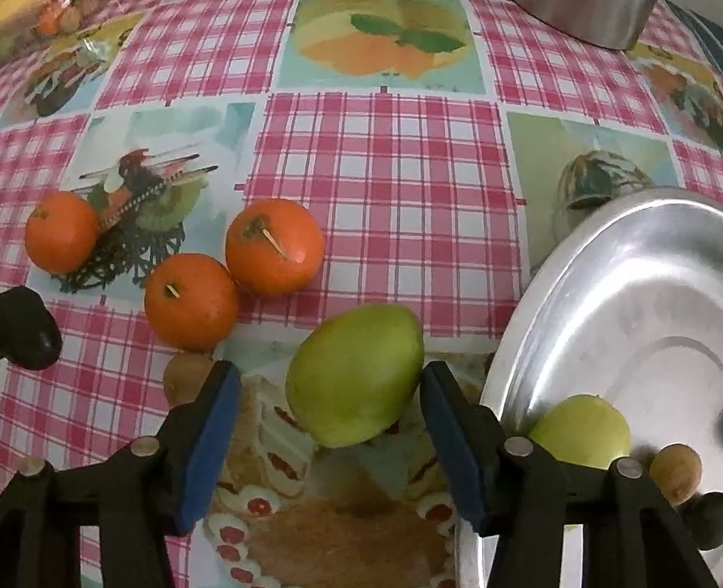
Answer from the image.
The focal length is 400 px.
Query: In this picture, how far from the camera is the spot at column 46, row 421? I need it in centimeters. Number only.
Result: 13.7
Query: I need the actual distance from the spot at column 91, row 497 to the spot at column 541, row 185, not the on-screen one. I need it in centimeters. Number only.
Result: 20.2
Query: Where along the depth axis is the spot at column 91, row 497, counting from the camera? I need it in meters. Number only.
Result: 0.061
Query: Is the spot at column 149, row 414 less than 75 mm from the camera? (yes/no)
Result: No
